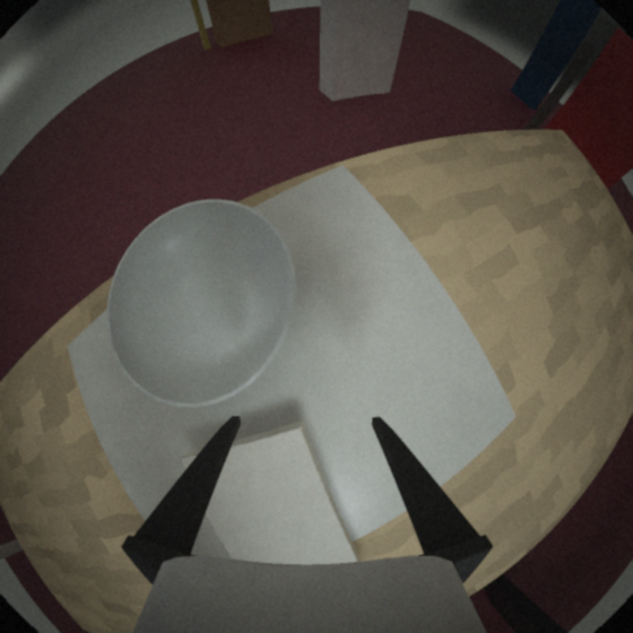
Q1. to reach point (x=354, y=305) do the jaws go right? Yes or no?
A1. yes

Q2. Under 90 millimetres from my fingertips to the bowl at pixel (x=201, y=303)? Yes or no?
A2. no

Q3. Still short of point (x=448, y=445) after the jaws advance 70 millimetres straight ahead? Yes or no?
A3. no

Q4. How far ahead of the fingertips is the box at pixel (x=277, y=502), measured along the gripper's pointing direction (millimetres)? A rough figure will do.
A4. 17 millimetres

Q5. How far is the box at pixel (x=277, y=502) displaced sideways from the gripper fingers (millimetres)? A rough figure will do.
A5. left by 24 millimetres

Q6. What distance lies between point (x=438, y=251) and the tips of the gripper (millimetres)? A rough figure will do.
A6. 208 millimetres

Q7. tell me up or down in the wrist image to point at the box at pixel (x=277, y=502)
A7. down

